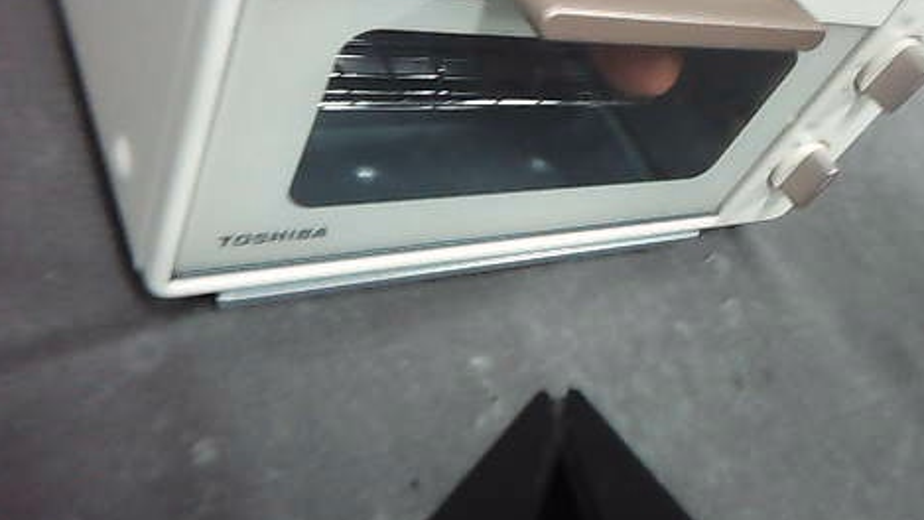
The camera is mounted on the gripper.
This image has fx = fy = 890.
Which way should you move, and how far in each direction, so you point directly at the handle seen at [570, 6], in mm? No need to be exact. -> right: 2 and up: 31
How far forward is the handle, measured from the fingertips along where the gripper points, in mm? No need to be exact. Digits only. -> 167
